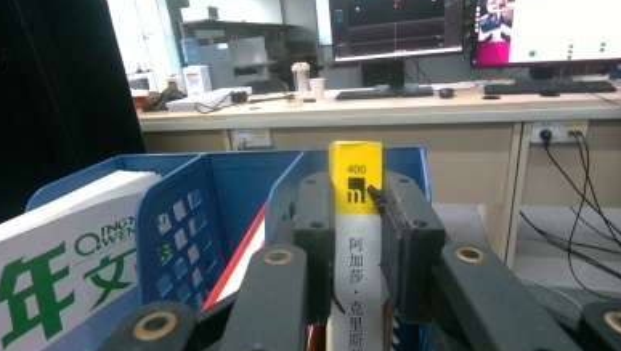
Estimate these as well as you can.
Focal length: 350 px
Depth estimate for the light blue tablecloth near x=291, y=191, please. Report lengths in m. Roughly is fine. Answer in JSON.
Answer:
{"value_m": null}
Which is the far one, the spot at pixel x=145, y=10 or the slim book near x=355, y=225? Answer in JSON.
Answer:
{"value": "spot at pixel x=145, y=10"}
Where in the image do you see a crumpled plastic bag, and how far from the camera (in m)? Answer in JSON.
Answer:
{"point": null, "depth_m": null}
